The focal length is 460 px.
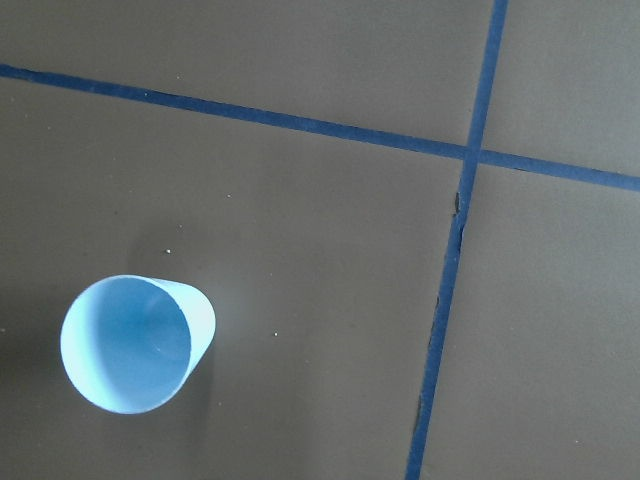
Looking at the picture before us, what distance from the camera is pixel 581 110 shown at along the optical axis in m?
0.327

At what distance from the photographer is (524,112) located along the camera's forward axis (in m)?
0.329

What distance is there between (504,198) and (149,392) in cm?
26.8

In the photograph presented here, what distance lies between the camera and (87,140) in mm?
345

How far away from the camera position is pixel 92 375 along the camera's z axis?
0.271m

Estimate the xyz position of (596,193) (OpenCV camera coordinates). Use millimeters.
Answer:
(194, -32, 326)

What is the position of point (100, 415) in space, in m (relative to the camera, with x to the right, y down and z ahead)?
(-0.164, 0.131, 0.342)

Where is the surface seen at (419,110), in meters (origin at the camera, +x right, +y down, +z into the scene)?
(0.071, -0.092, 0.333)

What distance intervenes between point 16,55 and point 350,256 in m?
0.295

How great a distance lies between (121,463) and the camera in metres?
0.341

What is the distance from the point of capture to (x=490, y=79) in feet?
1.085

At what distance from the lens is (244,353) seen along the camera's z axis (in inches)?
13.28

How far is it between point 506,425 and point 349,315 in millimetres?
135

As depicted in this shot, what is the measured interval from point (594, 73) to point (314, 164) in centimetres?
20.9

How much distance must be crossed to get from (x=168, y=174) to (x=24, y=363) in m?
0.179

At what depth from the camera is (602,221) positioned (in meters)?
0.326

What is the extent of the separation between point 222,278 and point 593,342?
268mm

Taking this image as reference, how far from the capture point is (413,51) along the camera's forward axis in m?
0.334
